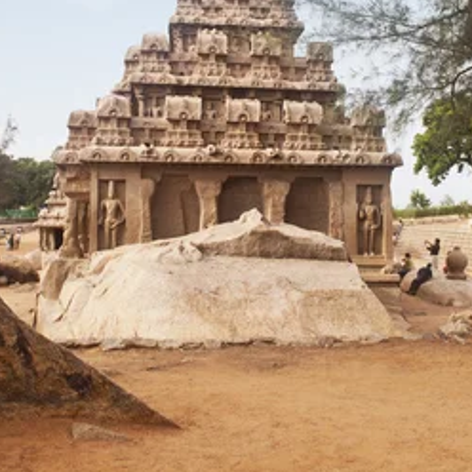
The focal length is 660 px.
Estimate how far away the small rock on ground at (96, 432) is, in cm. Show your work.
Opposite edges: (70, 434), (127, 435)
Actual span ≈ 32.4 cm
Span in the image = √((127 - 70)² + (435 - 434)²) = 57 px
Distance = focal length × actual span / span in the image = 660 × 32.4 / 57 = 375.2 cm
